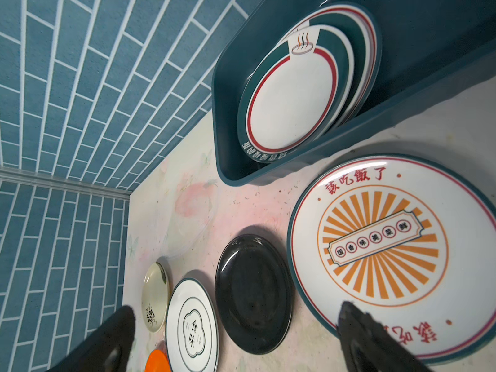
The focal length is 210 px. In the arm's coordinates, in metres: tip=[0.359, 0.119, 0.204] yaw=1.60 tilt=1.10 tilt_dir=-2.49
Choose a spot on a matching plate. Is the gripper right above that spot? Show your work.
Matching plate: pixel (408, 250)
Where the gripper would land: (369, 291)
Gap right in the picture ≈ 0.040 m
Gap up in the picture ≈ 0.035 m
Picture right, in the arm's axes = (cos(yaw), sin(yaw)) = (cos(1.60), sin(1.60)) = (-0.029, 1.000)
Picture up, in the arm's axes = (-sin(yaw), cos(yaw)) = (-1.000, -0.029)
Move = gap right × picture right + gap up × picture up = 0.040 × (-0.029, 1.000) + 0.035 × (-1.000, -0.029) = (-0.036, 0.039) m
Target = tip + move = (0.359, 0.119) + (-0.036, 0.039) = (0.323, 0.158) m
Distance to move = √((-0.036)² + 0.039²) = 0.053 m
Lined up (within 0.02 m)? 0.053 ≥ 0.02, so no
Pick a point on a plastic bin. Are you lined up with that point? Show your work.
Plastic bin: pixel (451, 42)
Where the gripper would land: (369, 291)
Gap right in the picture ≈ 0.114 m
Gap up in the picture ≈ 0.211 m
Picture right, in the arm's axes = (cos(yaw), sin(yaw)) = (cos(1.60), sin(1.60)) = (-0.029, 1.000)
Picture up, in the arm's axes = (-sin(yaw), cos(yaw)) = (-1.000, -0.029)
Move = gap right × picture right + gap up × picture up = 0.114 × (-0.029, 1.000) + 0.211 × (-1.000, -0.029) = (-0.214, 0.108) m
Target = tip + move = (0.359, 0.119) + (-0.214, 0.108) = (0.145, 0.227) m
Distance to move = √((-0.214)² + 0.108²) = 0.240 m
Lined up (within 0.02 m)? 0.240 ≥ 0.02, so no
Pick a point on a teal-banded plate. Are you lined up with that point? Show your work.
Teal-banded plate: pixel (296, 90)
Where the gripper would land: (369, 291)
Gap right in the picture ≈ -0.032 m
Gap up in the picture ≈ 0.243 m
Picture right, in the arm's axes = (cos(yaw), sin(yaw)) = (cos(1.60), sin(1.60)) = (-0.029, 1.000)
Picture up, in the arm's axes = (-sin(yaw), cos(yaw)) = (-1.000, -0.029)
Move = gap right × picture right + gap up × picture up = -0.032 × (-0.029, 1.000) + 0.243 × (-1.000, -0.029) = (-0.242, -0.039) m
Target = tip + move = (0.359, 0.119) + (-0.242, -0.039) = (0.117, 0.080) m
Distance to move = √((-0.242)² + (-0.039)²) = 0.245 m
Lined up (within 0.02 m)? 0.245 ≥ 0.02, so no
